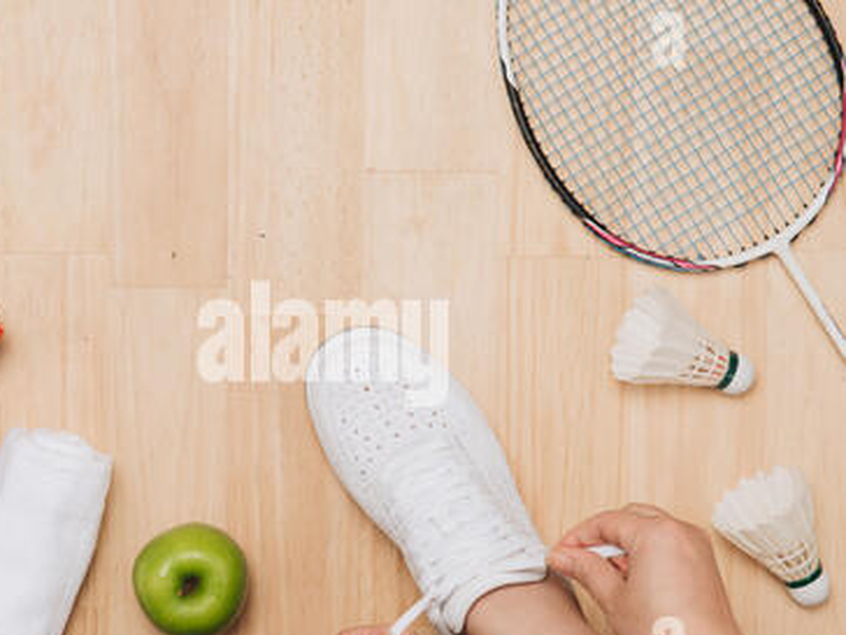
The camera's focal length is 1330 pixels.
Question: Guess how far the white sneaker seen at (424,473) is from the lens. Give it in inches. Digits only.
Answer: 31.4

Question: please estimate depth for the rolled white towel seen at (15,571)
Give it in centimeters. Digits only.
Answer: 78.1

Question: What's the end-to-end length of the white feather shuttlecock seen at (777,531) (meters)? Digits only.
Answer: 0.086

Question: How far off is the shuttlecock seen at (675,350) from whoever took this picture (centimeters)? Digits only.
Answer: 78.9

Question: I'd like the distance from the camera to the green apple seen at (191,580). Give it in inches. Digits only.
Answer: 30.8

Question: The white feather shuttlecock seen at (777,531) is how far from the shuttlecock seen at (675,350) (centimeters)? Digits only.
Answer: 12.3

